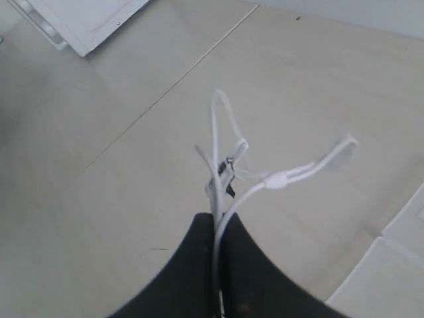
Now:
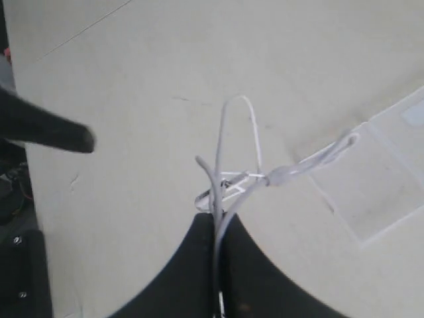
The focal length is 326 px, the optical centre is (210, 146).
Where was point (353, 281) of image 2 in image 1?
out of view
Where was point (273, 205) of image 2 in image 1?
out of view
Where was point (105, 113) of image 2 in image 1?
[79, 282]
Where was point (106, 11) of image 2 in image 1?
[80, 166]
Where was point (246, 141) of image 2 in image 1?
hidden
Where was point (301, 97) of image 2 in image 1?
[294, 213]
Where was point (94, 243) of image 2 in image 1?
out of view
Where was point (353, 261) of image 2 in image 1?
out of view
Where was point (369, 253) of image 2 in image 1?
out of view
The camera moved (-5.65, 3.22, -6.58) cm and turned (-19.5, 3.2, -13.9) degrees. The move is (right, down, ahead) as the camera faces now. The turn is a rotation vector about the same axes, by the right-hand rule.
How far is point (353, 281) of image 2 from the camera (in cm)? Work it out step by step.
Same point in image 1: out of view, so can't triangulate
Estimated depth ≈ 34.0 cm
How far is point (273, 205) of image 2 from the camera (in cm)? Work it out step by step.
Same point in image 1: out of view, so can't triangulate
Estimated depth ≈ 39.8 cm
